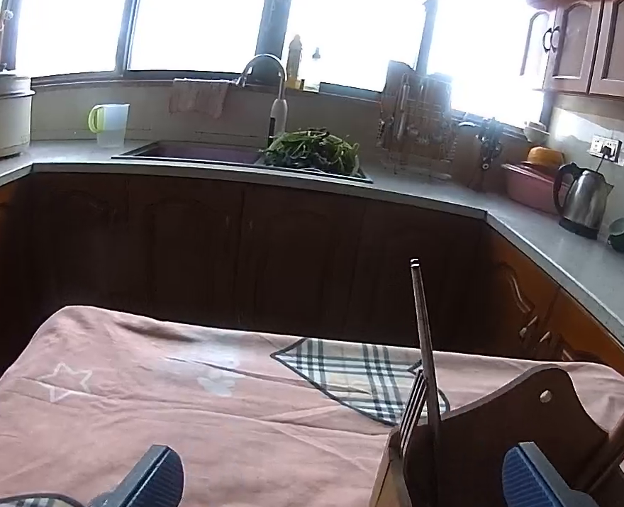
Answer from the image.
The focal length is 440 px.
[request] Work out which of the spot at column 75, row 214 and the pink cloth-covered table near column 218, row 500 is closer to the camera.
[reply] the pink cloth-covered table near column 218, row 500
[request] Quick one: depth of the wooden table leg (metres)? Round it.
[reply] I don't see a wooden table leg.
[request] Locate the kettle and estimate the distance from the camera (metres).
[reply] column 580, row 199, 1.2 m
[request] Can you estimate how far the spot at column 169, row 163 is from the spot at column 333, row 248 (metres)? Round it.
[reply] 0.5 m
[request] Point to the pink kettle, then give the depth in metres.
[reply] I can't see the pink kettle here.
